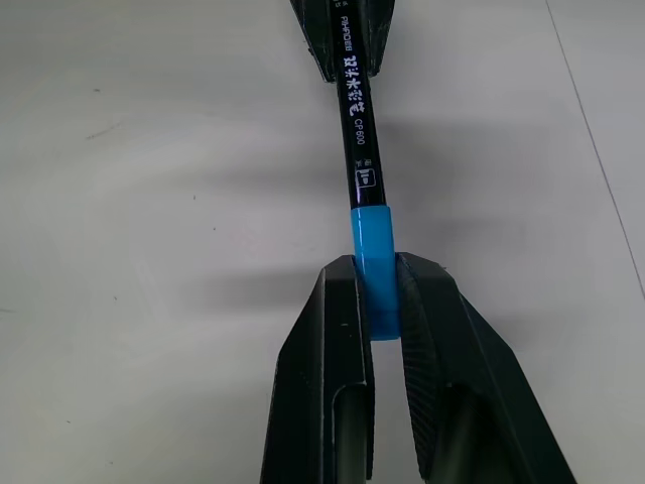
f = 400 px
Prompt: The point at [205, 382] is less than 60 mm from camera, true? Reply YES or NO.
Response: NO

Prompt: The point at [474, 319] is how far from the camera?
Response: 70 mm

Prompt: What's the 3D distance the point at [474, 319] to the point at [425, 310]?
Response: 9 mm

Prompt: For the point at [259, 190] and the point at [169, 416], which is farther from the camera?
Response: the point at [259, 190]

